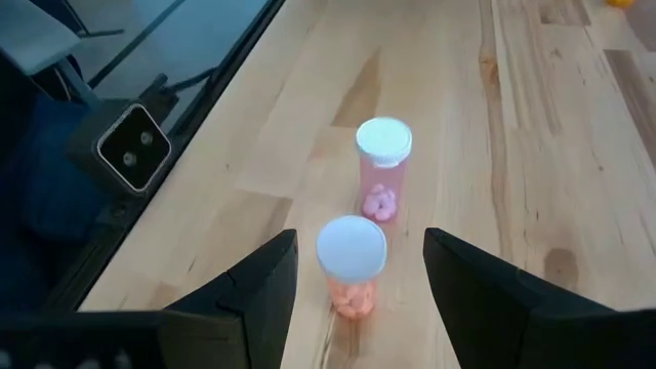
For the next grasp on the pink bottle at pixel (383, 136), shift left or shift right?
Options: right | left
right
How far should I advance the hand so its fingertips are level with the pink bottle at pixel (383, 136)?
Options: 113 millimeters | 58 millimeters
58 millimeters
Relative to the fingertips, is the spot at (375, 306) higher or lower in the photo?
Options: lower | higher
lower
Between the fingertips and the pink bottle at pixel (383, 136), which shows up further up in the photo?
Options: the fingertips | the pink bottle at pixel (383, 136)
the pink bottle at pixel (383, 136)
